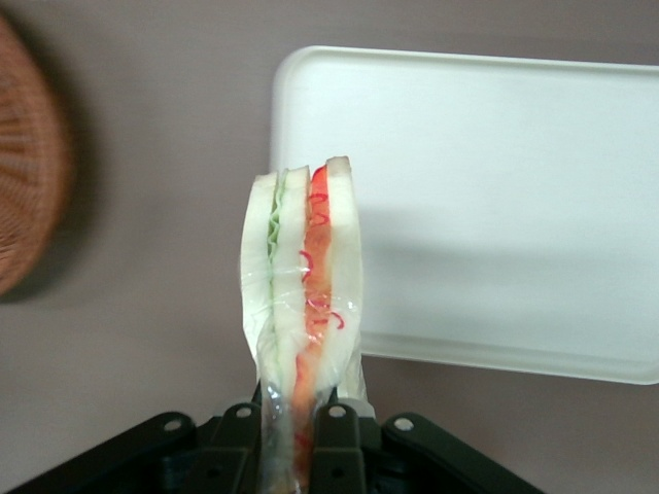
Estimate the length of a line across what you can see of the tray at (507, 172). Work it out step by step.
Real span ≈ 26.9 cm
Edge pixels: (458, 364), (477, 56)
Span in the image = √((477 − 458)² + (364 − 56)²) = 309 px
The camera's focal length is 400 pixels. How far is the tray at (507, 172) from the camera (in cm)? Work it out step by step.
Depth = focal length × real span / span in the image = 400 × 26.9 / 309 = 34.8 cm
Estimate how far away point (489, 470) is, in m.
0.091
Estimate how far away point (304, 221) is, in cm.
16.4
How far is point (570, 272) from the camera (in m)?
0.349
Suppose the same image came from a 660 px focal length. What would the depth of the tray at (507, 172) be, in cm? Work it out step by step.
Depth = focal length × real span / span in the image = 660 × 26.9 / 309 = 57.5 cm
